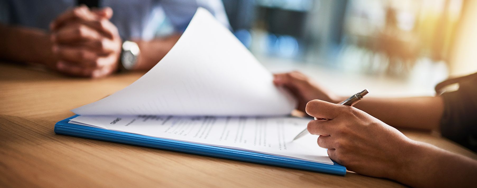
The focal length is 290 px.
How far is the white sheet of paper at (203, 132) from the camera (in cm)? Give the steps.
Endpoints: (69, 121), (332, 162)
True span: about 39.8 cm
Span in the image = sqrt((332 - 69)^2 + (162 - 121)^2) = 266 px
Depth = focal length * true span / span in the image = 290 * 39.8 / 266 = 43.4 cm
